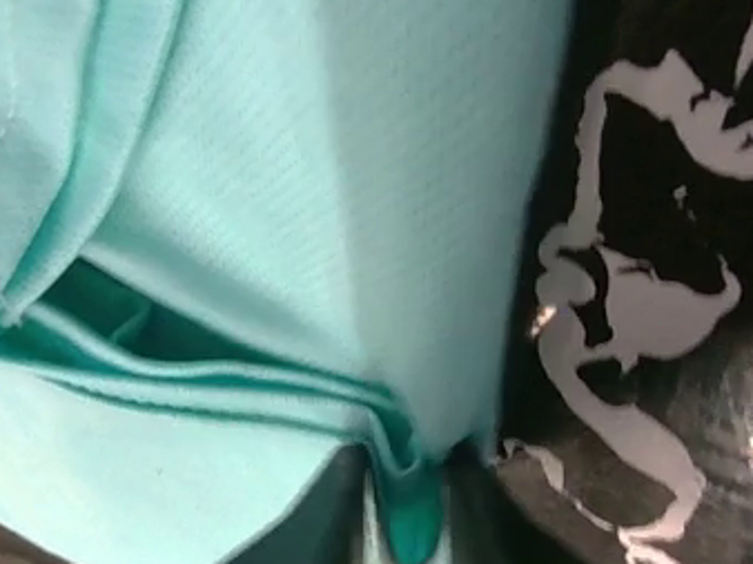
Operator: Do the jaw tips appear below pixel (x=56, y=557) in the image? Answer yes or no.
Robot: no
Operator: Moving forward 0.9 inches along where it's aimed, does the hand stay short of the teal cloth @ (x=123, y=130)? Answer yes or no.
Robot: no
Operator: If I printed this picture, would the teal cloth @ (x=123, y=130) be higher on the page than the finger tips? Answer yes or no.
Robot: yes
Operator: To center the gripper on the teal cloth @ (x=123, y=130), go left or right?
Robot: left
